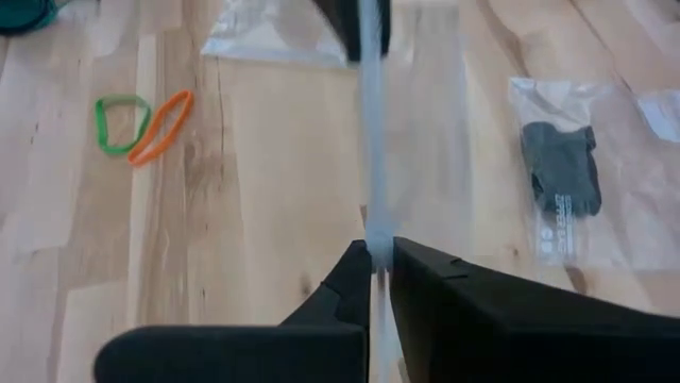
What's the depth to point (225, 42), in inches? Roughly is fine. 13 inches.
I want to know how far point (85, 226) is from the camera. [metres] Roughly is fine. 0.27 metres.
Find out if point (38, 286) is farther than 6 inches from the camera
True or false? True.
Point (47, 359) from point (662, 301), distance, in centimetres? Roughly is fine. 42 centimetres.
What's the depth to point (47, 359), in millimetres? 232 millimetres.
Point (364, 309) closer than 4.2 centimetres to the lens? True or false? False.
